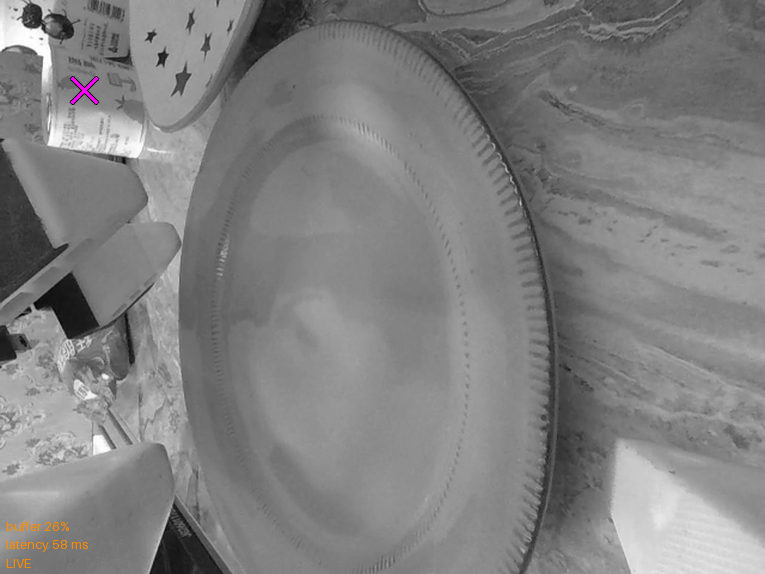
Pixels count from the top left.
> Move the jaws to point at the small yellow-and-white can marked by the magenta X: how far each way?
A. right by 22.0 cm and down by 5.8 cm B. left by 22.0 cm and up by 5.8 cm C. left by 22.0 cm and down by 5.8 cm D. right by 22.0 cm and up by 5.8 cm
B. left by 22.0 cm and up by 5.8 cm
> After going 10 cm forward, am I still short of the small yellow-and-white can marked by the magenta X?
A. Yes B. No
A. Yes
